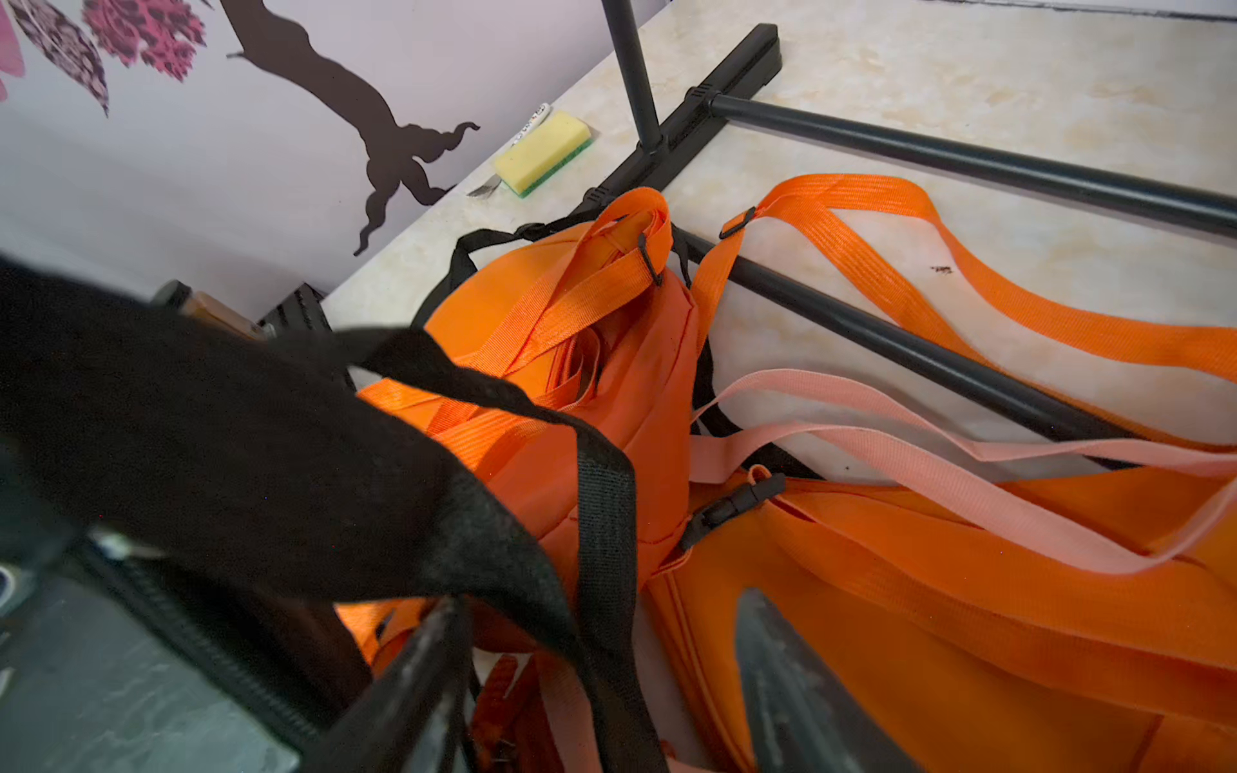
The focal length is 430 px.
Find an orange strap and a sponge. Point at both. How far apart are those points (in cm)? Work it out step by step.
Orange strap: pixel (878, 283), depth ≈ 31.3 cm
Sponge: pixel (560, 138), depth ≈ 53.7 cm
Difference in the image plane ≈ 32.8 cm
Depth difference = 53.7 - 31.3 = 22.4 cm
Distance = √(difference in the image plane² + depth difference²) = √(32.8² + 22.4²) = 39.7 cm
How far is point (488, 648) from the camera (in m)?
0.088
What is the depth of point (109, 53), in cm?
42.0
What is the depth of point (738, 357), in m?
0.332
